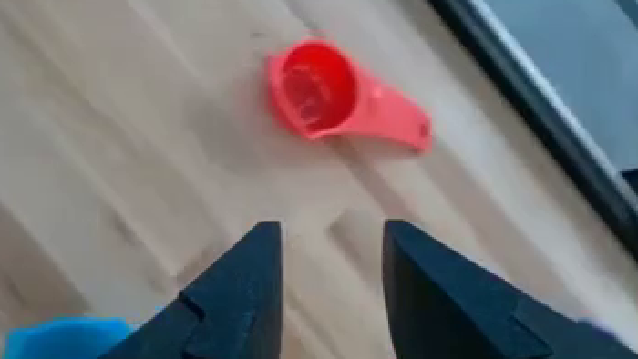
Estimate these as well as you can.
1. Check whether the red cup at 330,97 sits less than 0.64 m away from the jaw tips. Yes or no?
yes
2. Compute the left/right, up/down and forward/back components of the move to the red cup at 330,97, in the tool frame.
right 0.021 m, down 0.055 m, forward 0.286 m
